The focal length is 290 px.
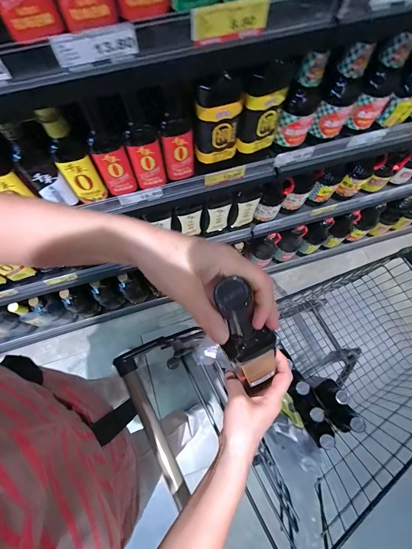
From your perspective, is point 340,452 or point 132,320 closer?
point 340,452

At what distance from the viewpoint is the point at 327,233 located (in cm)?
113.3

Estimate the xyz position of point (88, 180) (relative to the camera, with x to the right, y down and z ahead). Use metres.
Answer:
(-0.221, -0.177, 0.535)

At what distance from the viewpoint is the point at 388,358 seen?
86.5 cm

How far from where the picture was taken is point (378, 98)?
586 mm

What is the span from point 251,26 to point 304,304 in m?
0.75

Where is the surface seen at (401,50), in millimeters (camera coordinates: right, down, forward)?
(343, -393, 508)

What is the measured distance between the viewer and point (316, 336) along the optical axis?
3.025ft

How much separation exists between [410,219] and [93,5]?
4.323 ft

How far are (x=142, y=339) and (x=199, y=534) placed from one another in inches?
39.22

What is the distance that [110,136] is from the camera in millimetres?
483

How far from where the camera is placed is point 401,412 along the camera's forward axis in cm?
68.5

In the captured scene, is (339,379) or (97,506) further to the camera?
(339,379)

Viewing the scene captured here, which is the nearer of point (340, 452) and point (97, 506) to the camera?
point (97, 506)

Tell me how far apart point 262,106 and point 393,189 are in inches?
26.65

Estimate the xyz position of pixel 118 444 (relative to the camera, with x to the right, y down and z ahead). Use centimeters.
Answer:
(-13.0, 25.1, 42.6)

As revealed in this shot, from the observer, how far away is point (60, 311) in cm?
104.9

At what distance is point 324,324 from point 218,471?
682mm

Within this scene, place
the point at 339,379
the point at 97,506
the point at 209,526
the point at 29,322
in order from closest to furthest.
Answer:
the point at 97,506 < the point at 209,526 < the point at 339,379 < the point at 29,322

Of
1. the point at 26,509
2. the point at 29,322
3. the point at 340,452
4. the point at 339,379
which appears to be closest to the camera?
the point at 26,509

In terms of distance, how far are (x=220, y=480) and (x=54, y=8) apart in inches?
21.87

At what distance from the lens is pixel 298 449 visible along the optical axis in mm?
630

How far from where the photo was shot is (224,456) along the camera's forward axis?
354 mm
